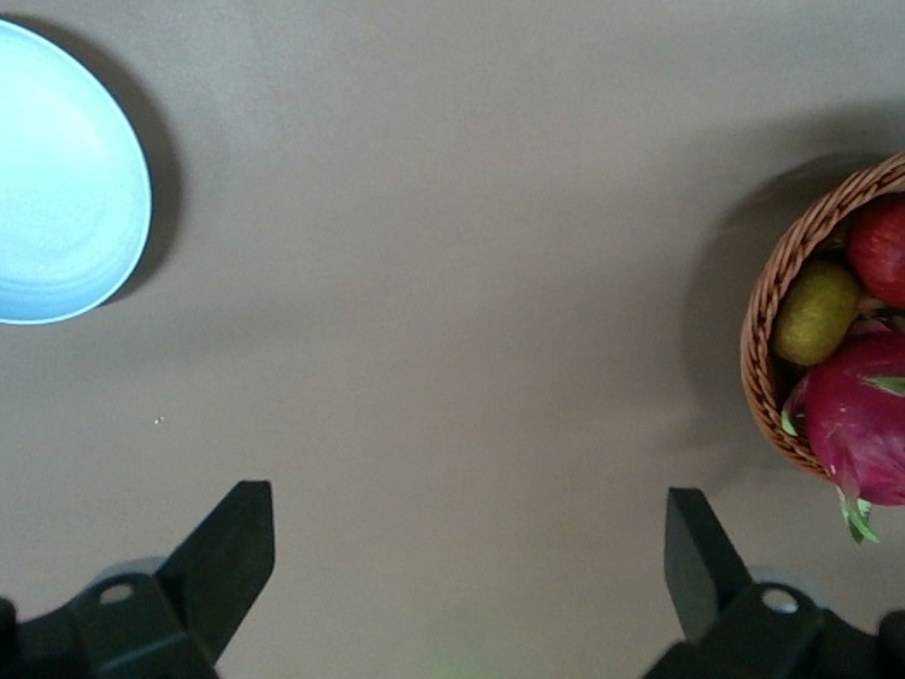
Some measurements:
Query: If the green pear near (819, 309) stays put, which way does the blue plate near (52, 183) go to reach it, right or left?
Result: Right.
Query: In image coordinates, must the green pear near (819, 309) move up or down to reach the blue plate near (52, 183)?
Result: Up.
